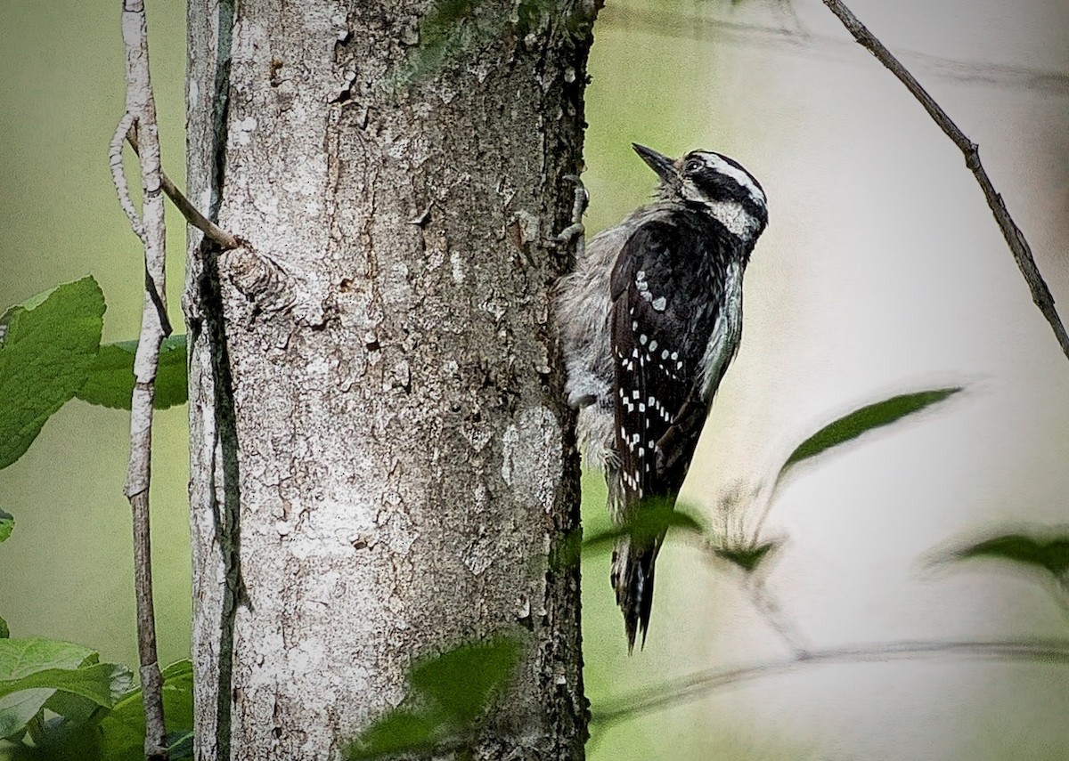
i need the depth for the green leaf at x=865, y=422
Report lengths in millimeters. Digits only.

437

